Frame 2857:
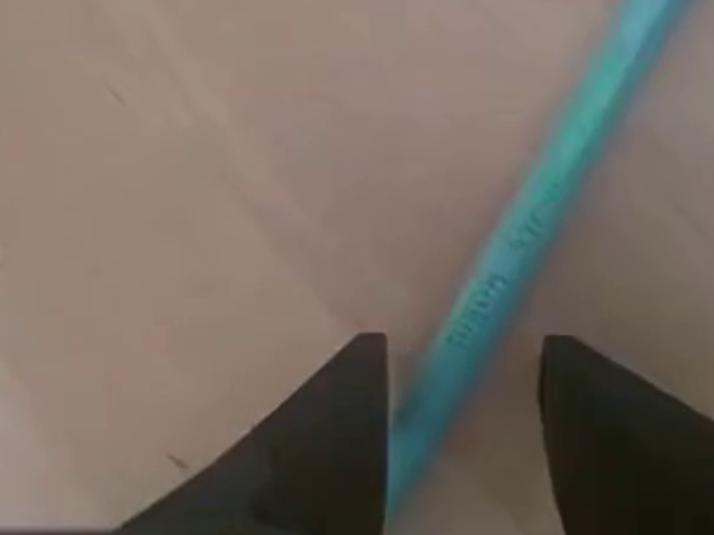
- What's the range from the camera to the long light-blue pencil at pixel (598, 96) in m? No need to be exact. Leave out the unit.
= 0.10
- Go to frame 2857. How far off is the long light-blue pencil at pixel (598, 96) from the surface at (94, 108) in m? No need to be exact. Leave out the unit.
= 0.08
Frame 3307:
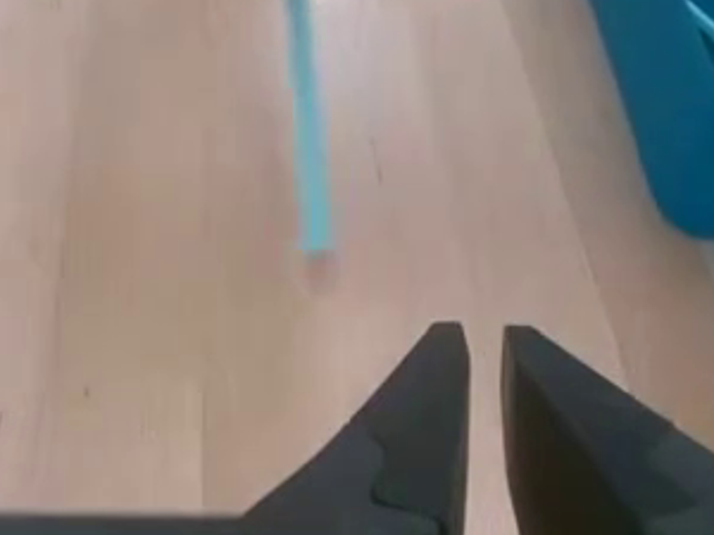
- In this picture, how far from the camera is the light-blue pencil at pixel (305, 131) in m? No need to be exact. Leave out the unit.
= 0.30
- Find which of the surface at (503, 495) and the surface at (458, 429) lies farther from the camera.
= surface at (503, 495)
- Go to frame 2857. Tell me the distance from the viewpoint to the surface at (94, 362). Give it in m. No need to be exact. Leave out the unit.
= 0.12
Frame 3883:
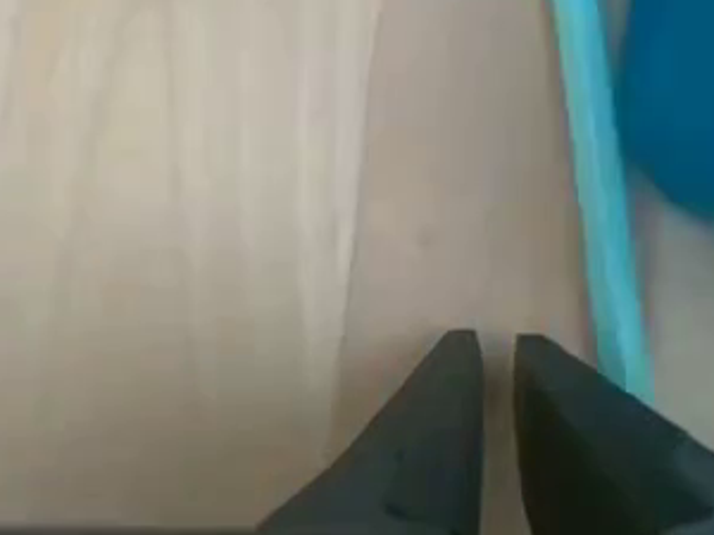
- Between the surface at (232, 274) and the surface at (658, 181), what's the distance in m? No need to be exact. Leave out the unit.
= 0.06
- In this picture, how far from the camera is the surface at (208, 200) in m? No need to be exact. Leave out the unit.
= 0.10
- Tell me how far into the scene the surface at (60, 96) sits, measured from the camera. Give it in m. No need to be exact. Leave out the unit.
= 0.09
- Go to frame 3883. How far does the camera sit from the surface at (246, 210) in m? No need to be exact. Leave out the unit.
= 0.10
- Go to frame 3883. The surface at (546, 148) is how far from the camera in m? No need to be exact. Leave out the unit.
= 0.11
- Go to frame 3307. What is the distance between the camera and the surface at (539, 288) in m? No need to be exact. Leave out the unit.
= 0.27
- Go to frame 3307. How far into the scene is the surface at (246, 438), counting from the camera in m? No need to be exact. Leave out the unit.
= 0.23
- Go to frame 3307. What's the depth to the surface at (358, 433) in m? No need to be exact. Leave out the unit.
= 0.07
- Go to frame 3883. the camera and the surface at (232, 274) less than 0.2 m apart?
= Yes
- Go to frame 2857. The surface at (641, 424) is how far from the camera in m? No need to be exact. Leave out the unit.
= 0.08
